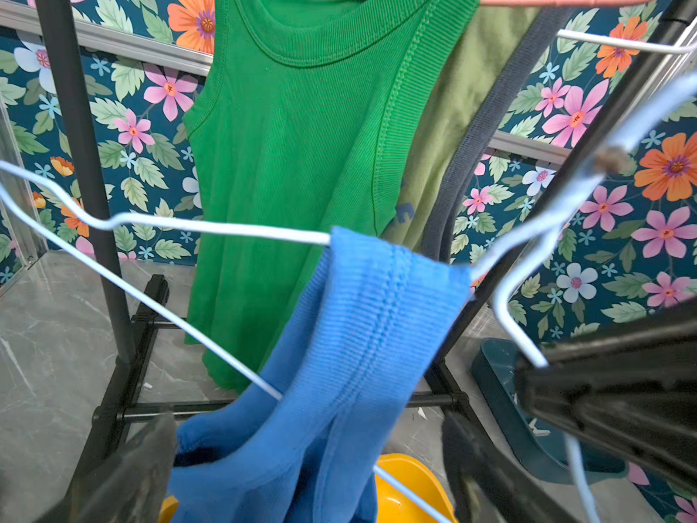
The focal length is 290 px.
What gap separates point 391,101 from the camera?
195 millimetres

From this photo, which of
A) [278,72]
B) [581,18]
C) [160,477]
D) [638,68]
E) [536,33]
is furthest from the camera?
[581,18]

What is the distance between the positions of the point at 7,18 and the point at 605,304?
1176mm

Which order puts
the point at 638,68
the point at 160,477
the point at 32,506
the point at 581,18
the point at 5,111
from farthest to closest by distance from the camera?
1. the point at 581,18
2. the point at 5,111
3. the point at 638,68
4. the point at 32,506
5. the point at 160,477

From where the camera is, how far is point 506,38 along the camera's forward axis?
0.703ft

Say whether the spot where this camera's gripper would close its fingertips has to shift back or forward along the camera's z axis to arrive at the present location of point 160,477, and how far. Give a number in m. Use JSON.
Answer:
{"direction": "back", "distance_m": 0.017}

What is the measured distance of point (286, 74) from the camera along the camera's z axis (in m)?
0.247

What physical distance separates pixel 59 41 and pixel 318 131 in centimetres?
20.6

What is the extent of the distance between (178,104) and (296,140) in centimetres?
37.9

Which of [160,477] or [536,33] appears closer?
[160,477]

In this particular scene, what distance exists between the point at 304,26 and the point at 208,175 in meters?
0.205

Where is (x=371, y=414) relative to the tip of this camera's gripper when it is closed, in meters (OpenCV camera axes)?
(0.020, 0.005, 0.021)

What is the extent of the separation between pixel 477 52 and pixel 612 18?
0.584m

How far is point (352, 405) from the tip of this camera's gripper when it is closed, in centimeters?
2.3

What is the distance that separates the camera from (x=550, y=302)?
0.804 meters

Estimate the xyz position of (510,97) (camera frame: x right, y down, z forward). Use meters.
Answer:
(0.115, -0.111, 0.227)

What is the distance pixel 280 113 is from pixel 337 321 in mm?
225

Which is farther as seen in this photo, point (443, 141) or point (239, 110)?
point (239, 110)

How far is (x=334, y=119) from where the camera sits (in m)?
0.229

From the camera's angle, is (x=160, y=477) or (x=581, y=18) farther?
(x=581, y=18)

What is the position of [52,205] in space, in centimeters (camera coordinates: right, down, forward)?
(-59.9, -10.6, 51.9)

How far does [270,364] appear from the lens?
13.1 cm

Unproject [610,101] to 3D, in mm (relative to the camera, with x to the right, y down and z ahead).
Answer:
(296, -171, 376)

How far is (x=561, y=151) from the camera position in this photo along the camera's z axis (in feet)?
2.226

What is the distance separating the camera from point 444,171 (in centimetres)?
26.0

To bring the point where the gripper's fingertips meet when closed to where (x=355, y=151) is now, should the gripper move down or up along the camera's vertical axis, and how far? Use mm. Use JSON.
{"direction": "up", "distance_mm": 124}

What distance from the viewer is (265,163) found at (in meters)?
0.276
